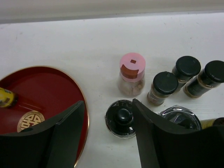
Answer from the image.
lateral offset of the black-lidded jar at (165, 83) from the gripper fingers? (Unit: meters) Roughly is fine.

0.09 to the right

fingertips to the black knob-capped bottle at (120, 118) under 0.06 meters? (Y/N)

Y

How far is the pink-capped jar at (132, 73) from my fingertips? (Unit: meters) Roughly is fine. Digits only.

0.11

